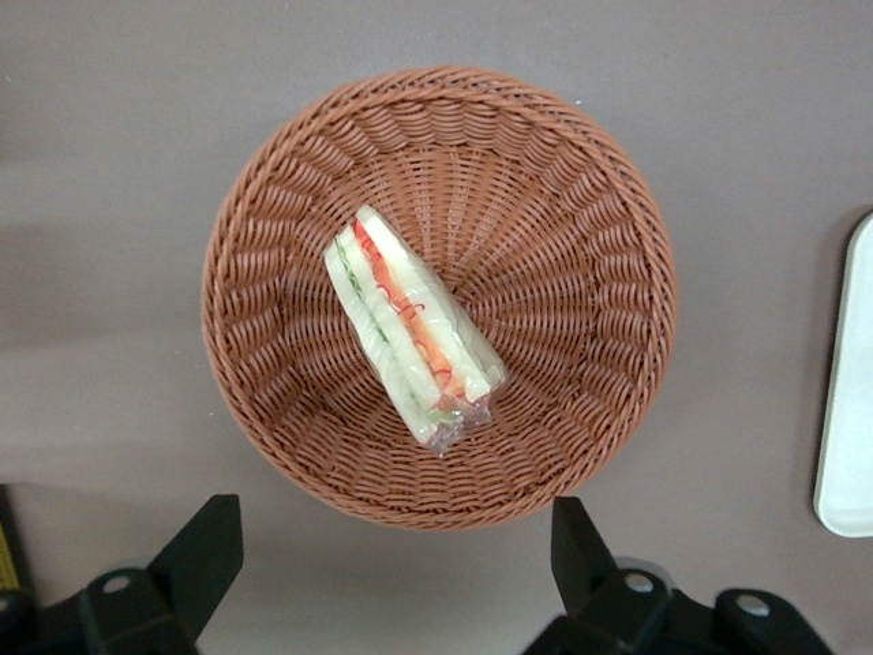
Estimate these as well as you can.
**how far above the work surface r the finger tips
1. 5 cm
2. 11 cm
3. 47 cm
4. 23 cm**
4.

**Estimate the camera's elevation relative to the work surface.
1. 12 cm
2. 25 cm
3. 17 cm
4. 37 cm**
4.

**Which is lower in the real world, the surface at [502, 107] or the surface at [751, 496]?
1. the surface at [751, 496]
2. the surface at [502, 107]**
1.

